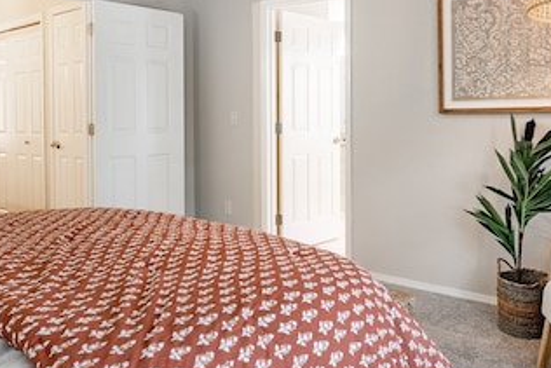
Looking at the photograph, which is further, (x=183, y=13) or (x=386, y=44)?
(x=183, y=13)

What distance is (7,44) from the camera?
16.5 ft

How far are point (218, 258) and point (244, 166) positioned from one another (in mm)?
2689

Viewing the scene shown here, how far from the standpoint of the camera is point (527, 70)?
2741 millimetres

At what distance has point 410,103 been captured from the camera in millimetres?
3205

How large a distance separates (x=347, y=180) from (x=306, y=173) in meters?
0.76

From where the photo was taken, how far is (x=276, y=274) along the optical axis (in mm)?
1303

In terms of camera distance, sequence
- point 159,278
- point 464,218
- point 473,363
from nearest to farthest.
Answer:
point 159,278 < point 473,363 < point 464,218

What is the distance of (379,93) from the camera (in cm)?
334

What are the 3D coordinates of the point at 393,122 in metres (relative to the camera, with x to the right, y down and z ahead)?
(0.76, -0.40, 3.30)

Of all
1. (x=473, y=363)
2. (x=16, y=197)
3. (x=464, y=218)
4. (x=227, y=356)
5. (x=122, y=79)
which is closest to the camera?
(x=227, y=356)

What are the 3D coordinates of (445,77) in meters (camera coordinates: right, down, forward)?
(1.02, -0.64, 3.02)

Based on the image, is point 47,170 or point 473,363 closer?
point 473,363

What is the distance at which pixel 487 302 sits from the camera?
3017 millimetres

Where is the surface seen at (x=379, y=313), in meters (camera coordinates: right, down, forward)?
(0.26, 0.31, 1.32)

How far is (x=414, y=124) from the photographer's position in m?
3.21

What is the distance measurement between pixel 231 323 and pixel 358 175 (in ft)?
8.33

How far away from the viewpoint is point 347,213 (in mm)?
3592

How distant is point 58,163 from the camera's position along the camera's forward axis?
13.6 feet

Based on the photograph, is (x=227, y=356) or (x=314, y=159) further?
(x=314, y=159)

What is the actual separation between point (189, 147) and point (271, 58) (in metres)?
1.03

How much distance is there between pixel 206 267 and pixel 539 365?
1.61m

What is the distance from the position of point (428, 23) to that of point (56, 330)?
2.76 m
